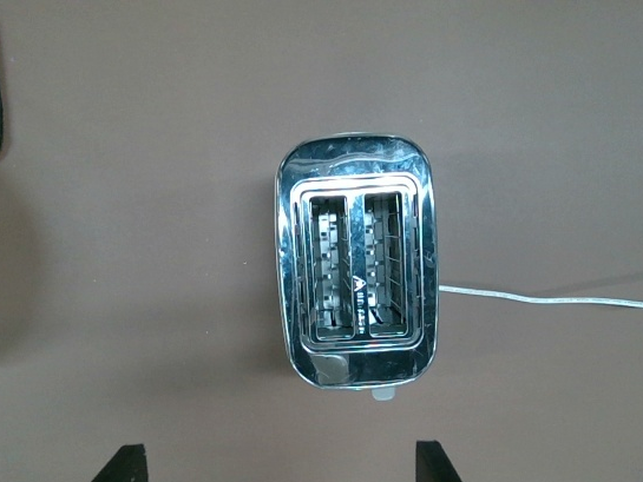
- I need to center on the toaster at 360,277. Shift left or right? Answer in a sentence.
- For alignment with the toaster at 360,277, the direction of travel is right.
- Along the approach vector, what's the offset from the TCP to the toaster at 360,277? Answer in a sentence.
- Projected onto the approach axis, the distance from the fingertips to the toaster at 360,277 comes to 28.1 cm.
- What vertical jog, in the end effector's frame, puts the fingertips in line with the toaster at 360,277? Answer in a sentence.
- The up/down offset of the toaster at 360,277 from the tool axis, in the end effector's frame, is 3.4 cm up.
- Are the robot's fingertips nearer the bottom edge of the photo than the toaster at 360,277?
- Yes.
